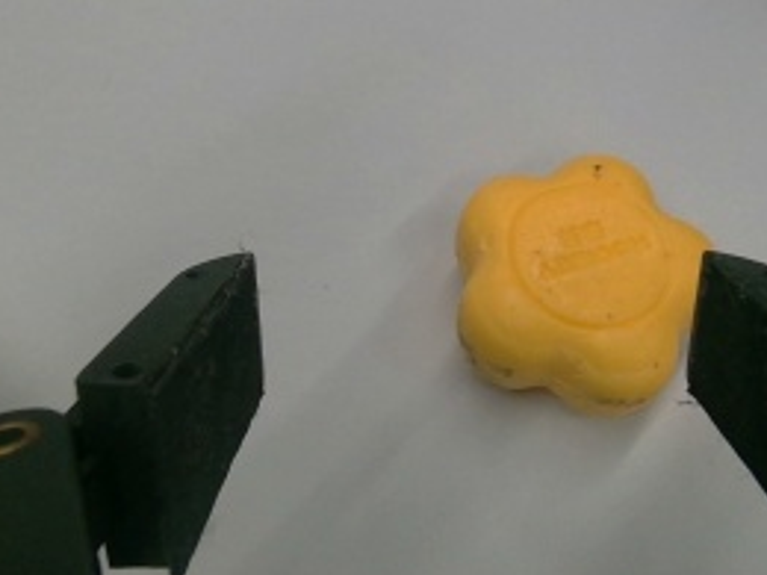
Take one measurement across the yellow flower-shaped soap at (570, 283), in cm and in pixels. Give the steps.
Actual span: about 5.9 cm
Edges: (543, 383), (606, 156)
Apparent span = sqrt((606 - 543)^2 + (383 - 156)^2) = 236 px
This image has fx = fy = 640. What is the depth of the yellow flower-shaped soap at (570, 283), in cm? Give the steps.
Distance = focal length * actual span / apparent span = 640 * 5.9 / 236 = 16.0 cm
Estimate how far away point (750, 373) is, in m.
0.083
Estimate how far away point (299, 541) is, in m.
0.152
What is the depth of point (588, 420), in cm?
16.5
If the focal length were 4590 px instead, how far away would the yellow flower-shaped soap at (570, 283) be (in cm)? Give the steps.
Distance = focal length * actual span / apparent span = 4590 * 5.9 / 236 = 114.8 cm
